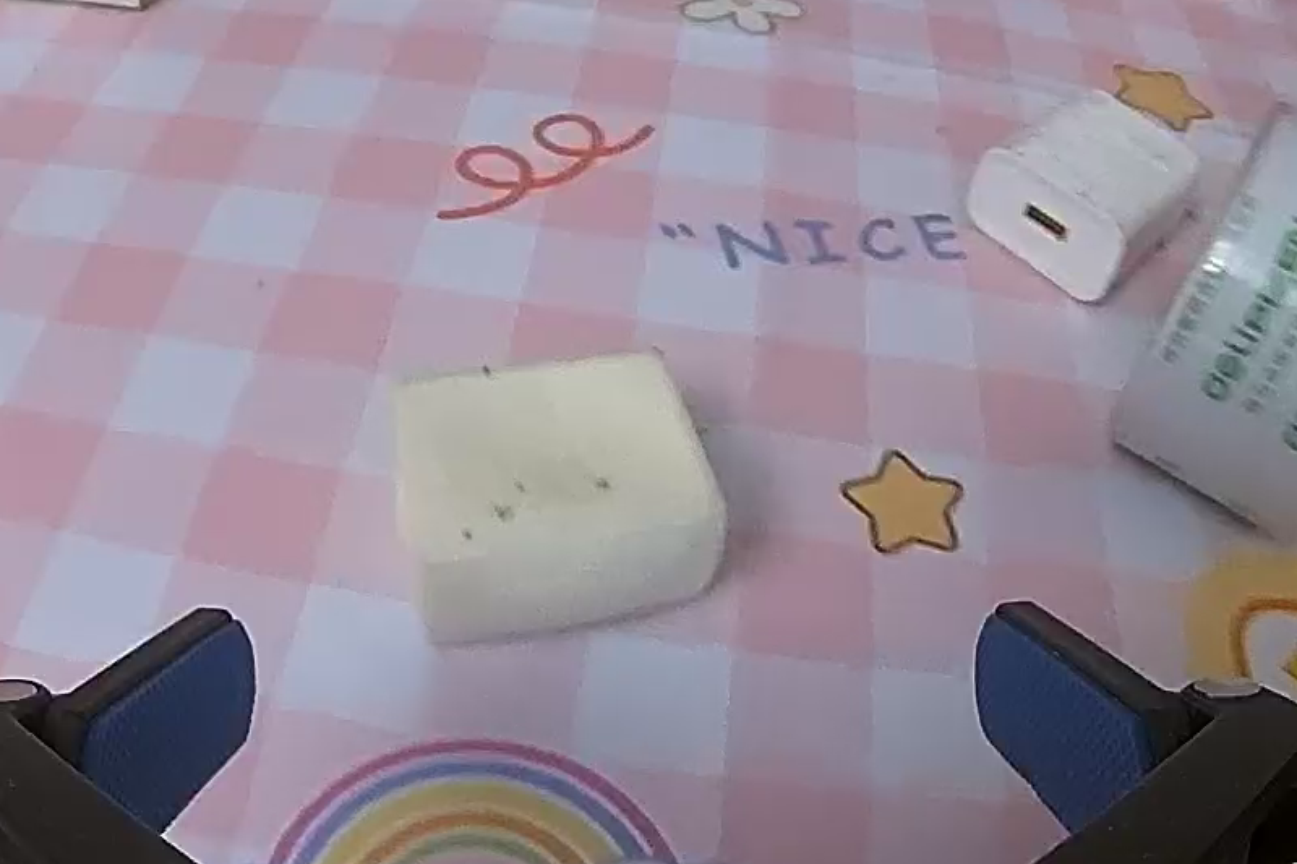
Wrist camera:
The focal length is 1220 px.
If a loop walks image rows from top to bottom, which of the tape roll or the white charger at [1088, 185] does it hit last?
Answer: the tape roll
Suppose an object were set at the exact midpoint of the grey-white eraser block at [556, 493] and the tape roll. Would it show up left of the grey-white eraser block at [556, 493] in the image?
Answer: no
To start with the leftmost of the two items in the image, which should the arm pick up, the grey-white eraser block at [556, 493] or the white charger?
Answer: the grey-white eraser block
